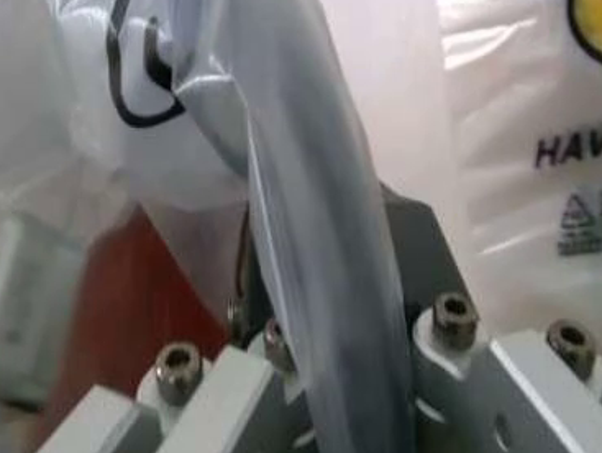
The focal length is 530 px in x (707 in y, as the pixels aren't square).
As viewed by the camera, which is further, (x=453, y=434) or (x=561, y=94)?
(x=561, y=94)

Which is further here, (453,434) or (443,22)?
(443,22)

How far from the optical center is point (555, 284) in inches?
15.90

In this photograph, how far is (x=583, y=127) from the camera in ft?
1.206

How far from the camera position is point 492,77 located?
39.1cm

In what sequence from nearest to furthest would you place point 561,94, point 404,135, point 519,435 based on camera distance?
point 519,435 < point 561,94 < point 404,135

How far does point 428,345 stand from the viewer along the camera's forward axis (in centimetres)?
9.5

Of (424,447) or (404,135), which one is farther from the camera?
(404,135)

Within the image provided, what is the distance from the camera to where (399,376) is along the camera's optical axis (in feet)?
0.313

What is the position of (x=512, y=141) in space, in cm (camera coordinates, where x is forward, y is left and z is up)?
(39.6, -15.4, 4.7)

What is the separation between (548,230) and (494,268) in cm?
4.6

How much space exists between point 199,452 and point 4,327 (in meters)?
0.103

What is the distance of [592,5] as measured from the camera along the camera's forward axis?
0.347 m

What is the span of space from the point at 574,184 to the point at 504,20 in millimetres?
99

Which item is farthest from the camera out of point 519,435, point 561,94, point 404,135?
point 404,135

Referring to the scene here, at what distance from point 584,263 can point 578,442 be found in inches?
14.33

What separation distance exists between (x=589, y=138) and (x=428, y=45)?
0.438 feet

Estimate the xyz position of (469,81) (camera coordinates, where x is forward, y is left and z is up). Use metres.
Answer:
(0.402, -0.126, 0.082)

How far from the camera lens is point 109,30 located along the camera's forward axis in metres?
0.111

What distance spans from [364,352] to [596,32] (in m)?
0.331

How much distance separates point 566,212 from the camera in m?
0.389

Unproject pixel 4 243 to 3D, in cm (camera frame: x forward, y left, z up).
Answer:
(15.1, 8.7, -0.4)

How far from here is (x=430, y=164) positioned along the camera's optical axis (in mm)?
463
